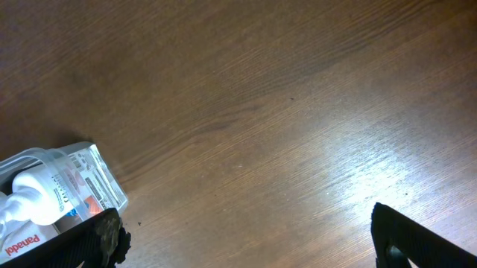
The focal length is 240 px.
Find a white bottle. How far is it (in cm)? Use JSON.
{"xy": [39, 203], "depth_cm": 24.4}
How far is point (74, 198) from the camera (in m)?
0.26
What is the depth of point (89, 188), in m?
0.28
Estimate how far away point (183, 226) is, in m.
0.36
